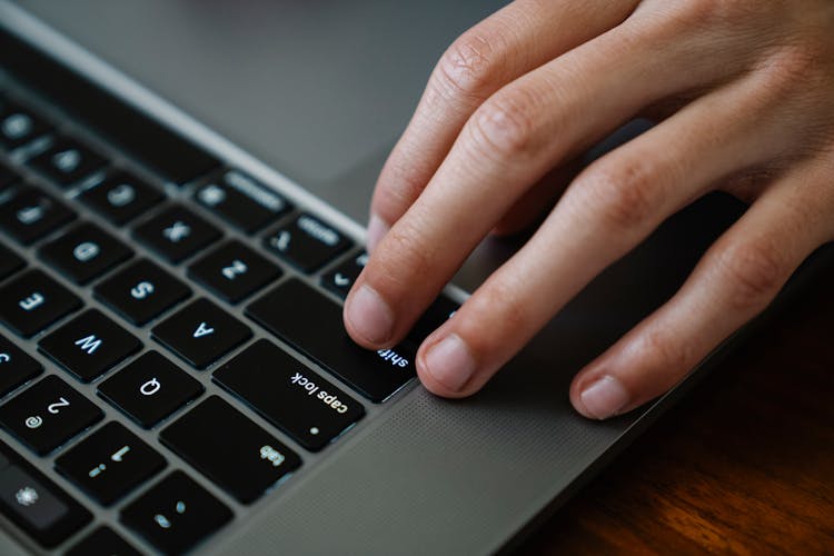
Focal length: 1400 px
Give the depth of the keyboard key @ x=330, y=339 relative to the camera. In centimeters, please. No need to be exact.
Approximately 31 cm.
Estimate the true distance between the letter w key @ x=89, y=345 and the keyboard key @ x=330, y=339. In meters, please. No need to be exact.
It's about 0.05 m.
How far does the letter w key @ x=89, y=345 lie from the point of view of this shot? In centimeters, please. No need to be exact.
Looks like 31 cm.
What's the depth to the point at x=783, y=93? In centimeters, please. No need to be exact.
Depth: 31 cm.
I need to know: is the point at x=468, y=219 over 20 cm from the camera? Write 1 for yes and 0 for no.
1
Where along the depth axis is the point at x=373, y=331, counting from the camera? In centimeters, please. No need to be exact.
About 31 cm from the camera.
